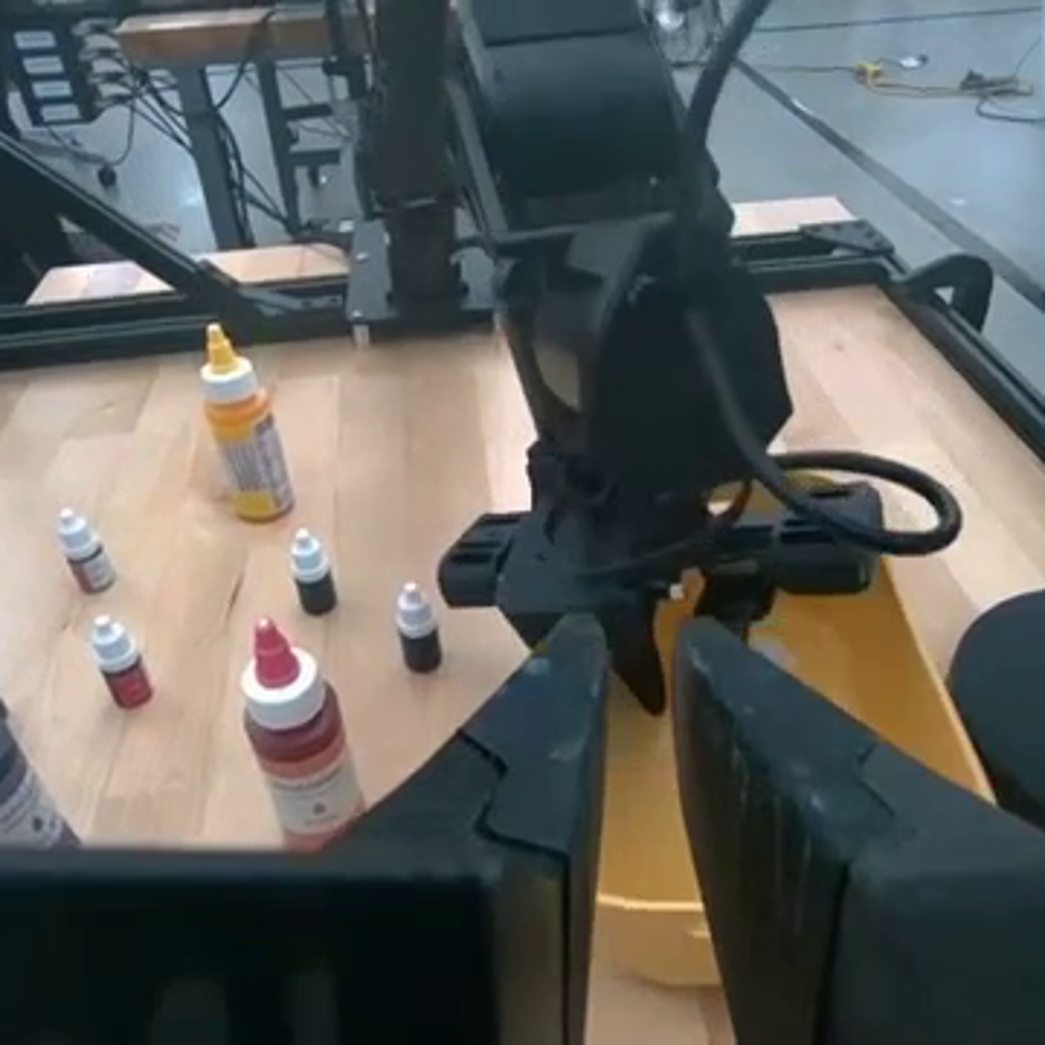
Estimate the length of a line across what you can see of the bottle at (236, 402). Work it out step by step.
Actual size ≈ 11.5 cm
Endpoints: (213, 325), (271, 517)
Size in pixels = √((271 - 213)² + (517 - 325)²) = 201 px
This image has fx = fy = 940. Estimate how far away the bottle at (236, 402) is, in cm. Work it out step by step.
Depth = focal length × actual size / size in pixels = 940 × 11.5 / 201 = 53.8 cm
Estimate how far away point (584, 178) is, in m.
0.313
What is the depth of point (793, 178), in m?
3.317
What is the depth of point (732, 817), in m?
0.086
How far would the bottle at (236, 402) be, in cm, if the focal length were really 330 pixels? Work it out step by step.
Depth = focal length × actual size / size in pixels = 330 × 11.5 / 201 = 18.9 cm
